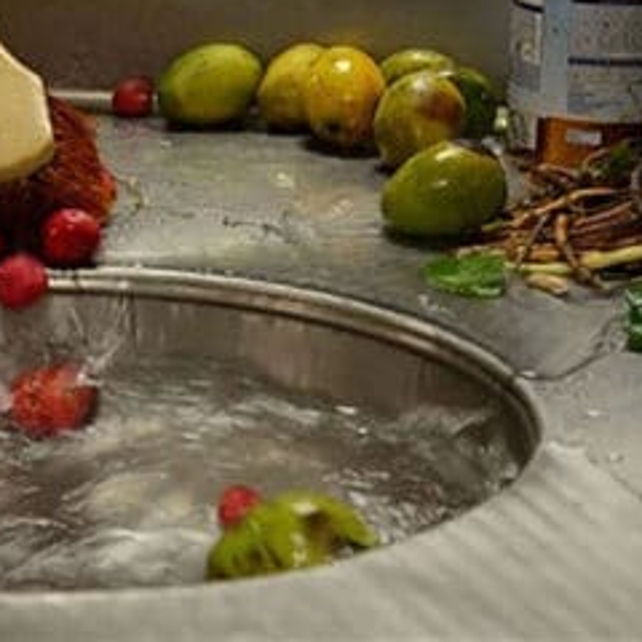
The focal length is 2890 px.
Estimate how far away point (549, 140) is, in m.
1.999
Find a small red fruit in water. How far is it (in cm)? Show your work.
Pixel: (52, 402)
Edges: (12, 407), (97, 394)
Apparent size = √((97 − 12)² + (407 − 394)²) = 86 px
True size ≈ 5.4 cm
Depth = focal length × true size / apparent size = 2890 × 5.4 / 86 = 181.5 cm
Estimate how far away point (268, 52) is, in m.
2.282
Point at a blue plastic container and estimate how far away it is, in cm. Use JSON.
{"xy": [595, 28], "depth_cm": 196.7}
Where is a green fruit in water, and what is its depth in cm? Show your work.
Pixel: (290, 536)
Edges: (207, 557), (359, 520)
Apparent size = √((359 − 207)² + (557 − 520)²) = 156 px
True size ≈ 7.9 cm
Depth = focal length × true size / apparent size = 2890 × 7.9 / 156 = 146.4 cm
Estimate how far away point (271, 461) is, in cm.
174.9
